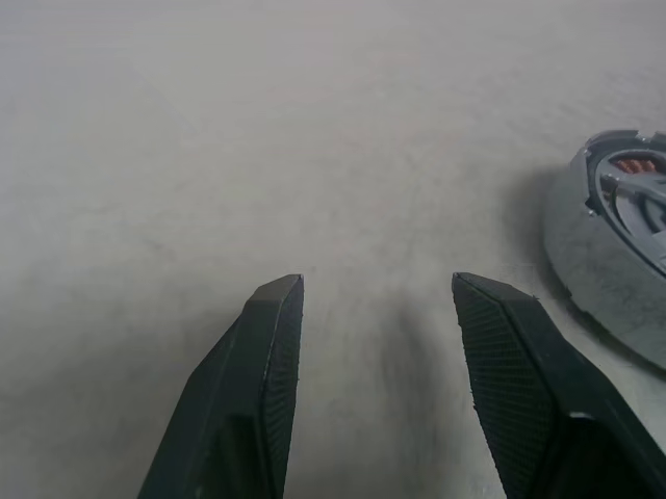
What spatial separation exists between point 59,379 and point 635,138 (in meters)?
0.197

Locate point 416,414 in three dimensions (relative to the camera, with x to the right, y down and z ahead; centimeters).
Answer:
(2.1, 4.2, 10.5)

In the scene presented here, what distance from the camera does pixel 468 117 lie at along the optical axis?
197mm

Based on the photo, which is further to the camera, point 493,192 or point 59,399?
point 493,192

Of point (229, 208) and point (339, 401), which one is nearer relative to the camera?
point (339, 401)

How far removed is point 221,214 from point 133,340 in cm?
5.1

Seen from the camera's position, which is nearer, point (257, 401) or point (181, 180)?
point (257, 401)

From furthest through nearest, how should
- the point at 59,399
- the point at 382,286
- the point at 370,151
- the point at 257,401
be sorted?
1. the point at 370,151
2. the point at 382,286
3. the point at 59,399
4. the point at 257,401

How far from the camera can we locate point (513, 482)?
0.229ft

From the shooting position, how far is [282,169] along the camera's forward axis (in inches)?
6.25

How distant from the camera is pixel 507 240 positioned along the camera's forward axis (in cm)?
14.7

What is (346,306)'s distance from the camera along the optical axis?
0.124 m

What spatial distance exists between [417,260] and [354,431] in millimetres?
61

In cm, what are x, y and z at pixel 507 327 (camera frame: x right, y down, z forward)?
(3.0, 1.3, 7.2)

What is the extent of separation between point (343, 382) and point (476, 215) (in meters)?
0.083

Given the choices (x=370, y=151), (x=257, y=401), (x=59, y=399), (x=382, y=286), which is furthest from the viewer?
(x=370, y=151)

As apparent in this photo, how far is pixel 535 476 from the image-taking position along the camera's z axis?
0.207 feet

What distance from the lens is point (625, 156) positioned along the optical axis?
14.4cm

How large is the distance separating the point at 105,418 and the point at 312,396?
49mm

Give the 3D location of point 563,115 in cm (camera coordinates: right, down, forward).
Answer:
(12.0, -7.1, 21.3)

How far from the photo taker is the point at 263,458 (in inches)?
2.51

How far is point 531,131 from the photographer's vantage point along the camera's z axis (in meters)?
0.197

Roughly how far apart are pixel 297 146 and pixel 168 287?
0.259 ft
